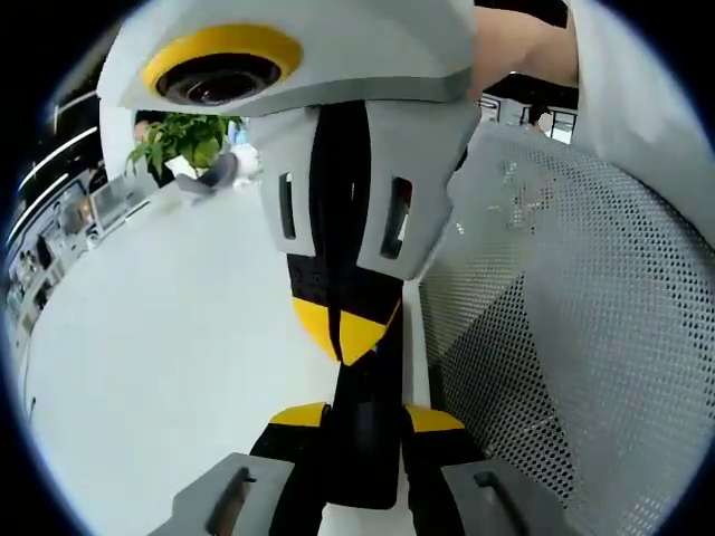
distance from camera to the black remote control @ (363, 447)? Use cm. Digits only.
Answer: 8.4
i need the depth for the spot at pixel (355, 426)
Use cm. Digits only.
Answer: 9.3
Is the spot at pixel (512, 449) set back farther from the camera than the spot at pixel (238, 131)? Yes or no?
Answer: no
